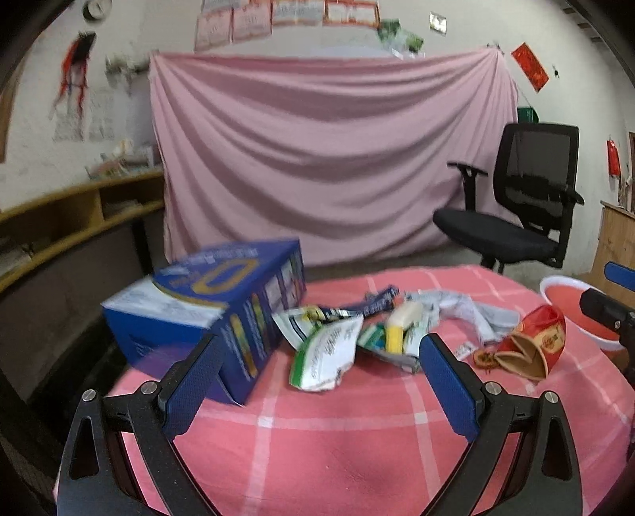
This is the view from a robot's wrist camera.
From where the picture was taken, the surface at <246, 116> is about 84.9 centimetres away.
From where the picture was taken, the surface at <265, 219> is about 102.0 centimetres away.
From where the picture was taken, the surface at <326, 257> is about 108.6 centimetres away.
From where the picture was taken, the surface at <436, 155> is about 96.4 centimetres away.
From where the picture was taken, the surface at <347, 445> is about 12.1 centimetres away.
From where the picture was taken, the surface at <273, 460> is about 11.1 centimetres away.
